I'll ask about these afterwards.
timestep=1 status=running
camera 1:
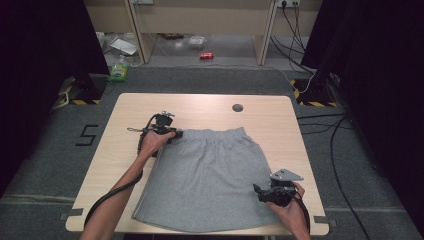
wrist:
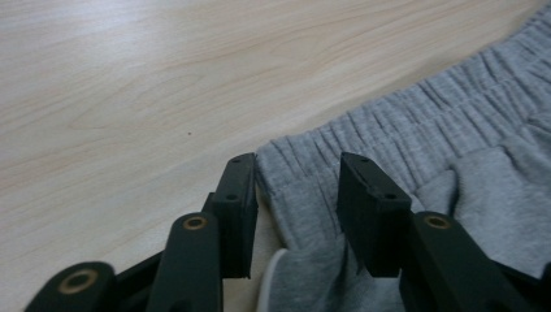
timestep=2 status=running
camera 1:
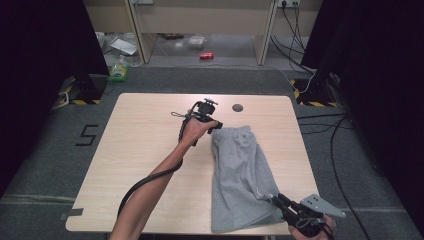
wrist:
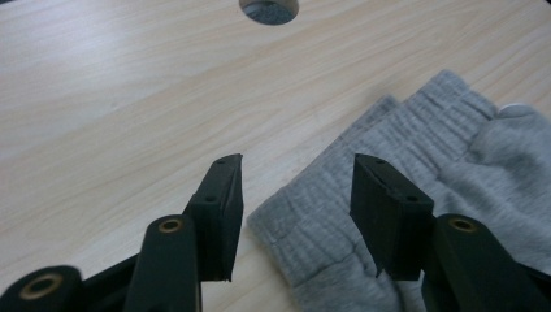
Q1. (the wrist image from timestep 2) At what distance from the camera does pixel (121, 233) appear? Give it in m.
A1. 0.157

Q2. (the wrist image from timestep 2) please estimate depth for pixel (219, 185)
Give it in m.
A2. 0.083

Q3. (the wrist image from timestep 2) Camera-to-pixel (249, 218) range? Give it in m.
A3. 0.164

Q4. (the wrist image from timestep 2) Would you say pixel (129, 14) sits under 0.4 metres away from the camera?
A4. yes

